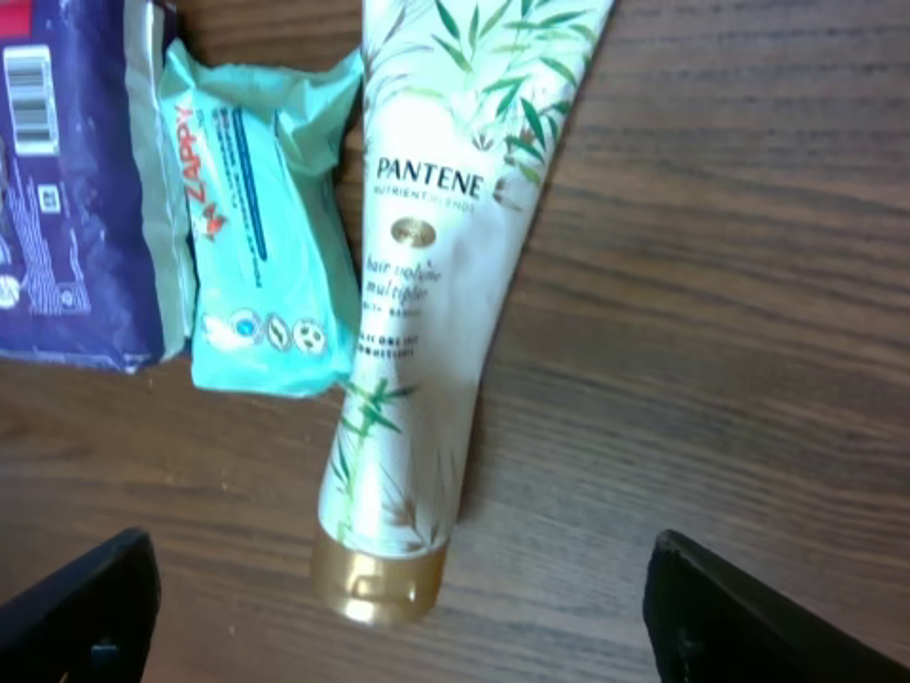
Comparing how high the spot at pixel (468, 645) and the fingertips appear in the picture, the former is lower.
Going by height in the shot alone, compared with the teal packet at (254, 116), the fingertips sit lower.
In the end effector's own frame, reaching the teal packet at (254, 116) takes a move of 2 inches to the left, 2 inches up and 5 inches forward.
